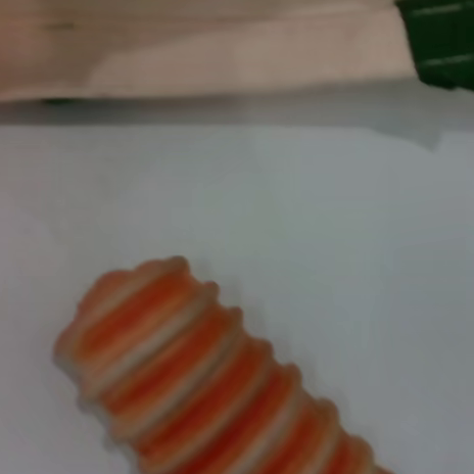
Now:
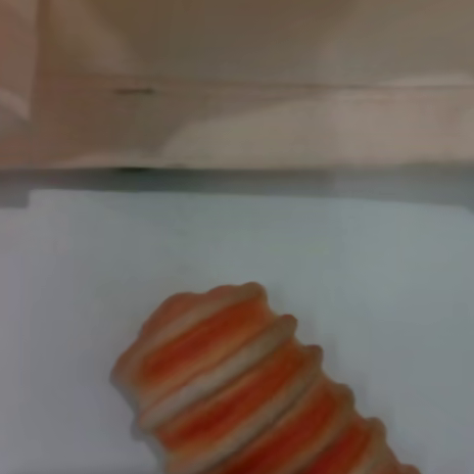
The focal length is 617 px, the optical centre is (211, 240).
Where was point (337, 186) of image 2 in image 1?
[262, 118]
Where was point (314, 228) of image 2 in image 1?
[243, 157]
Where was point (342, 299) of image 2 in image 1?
[272, 219]
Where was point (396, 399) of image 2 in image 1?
[324, 305]
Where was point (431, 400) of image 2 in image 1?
[355, 304]
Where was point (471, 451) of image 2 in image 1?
[393, 346]
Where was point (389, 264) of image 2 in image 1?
[312, 186]
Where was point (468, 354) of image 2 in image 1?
[386, 263]
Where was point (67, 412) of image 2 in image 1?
[26, 331]
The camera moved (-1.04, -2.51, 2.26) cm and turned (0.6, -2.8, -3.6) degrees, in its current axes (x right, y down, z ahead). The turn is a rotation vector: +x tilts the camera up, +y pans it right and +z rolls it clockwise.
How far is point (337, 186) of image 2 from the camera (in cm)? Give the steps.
Same point in image 1: (262, 118)
Lens distortion: small
Without the rotation = (262, 118) rotated by (-0.6, 2.8, 3.6) degrees = (300, 128)
Shift in y = 128 - 186 = -58 px
Pixels from centre = 128 - 240 = -112 px
Depth = (focal length * move down - pixels from centre * move ahead) / shift = (617 * (-2.51) - (-112) * 2.26) / (-58) = (-1548.67 - (-253.12)) / (-58) = -1295.55 / (-58) = 22.3 cm
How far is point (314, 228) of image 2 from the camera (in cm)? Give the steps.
Same point in image 1: (243, 157)
Lens distortion: small
Without the rotation = (243, 157) rotated by (-0.6, 2.8, 3.6) degrees = (278, 166)
Shift in y = 166 - 228 = -62 px
Pixels from centre = 166 - 240 = -74 px
Depth = (focal length * move down - pixels from centre * move ahead) / shift = (617 * (-2.51) - (-74) * 2.26) / (-62) = (-1548.67 - (-167.24)) / (-62) = -1381.43 / (-62) = 22.3 cm
